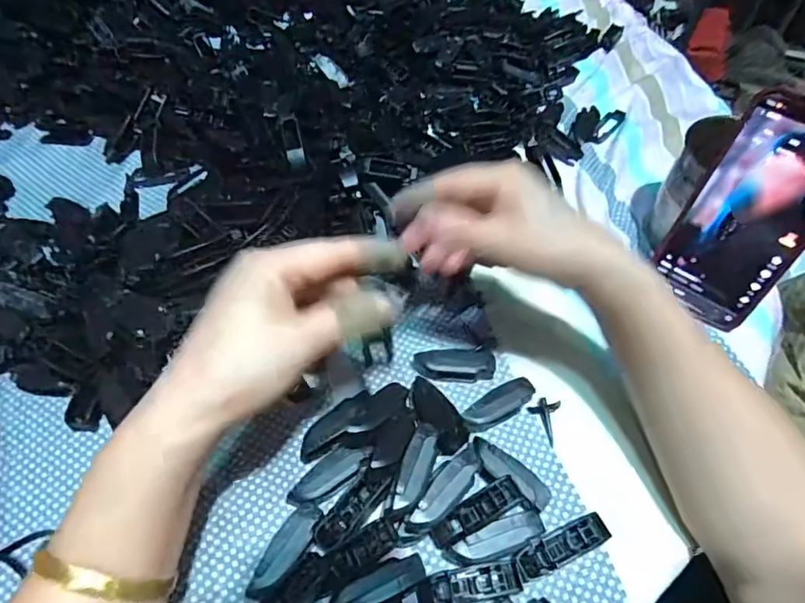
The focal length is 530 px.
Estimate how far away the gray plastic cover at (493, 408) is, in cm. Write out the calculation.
Edges: (466, 426), (532, 385)
Real size ≈ 5.1 cm
Size in pixels = √((532 − 466)² + (426 − 385)²) = 78 px
Depth = focal length × real size / size in pixels = 530 × 5.1 / 78 = 34.7 cm
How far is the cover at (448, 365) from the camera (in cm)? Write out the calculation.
Edges: (412, 365), (495, 365)
Real size ≈ 5.8 cm
Size in pixels = 495 − 412 = 83 px
Depth = focal length × real size / size in pixels = 530 × 5.8 / 83 = 37.0 cm
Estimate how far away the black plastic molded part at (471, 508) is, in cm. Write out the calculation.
Edges: (433, 540), (516, 486)
Real size ≈ 5.7 cm
Size in pixels = √((516 − 433)² + (540 − 486)²) = 99 px
Depth = focal length × real size / size in pixels = 530 × 5.7 / 99 = 30.5 cm
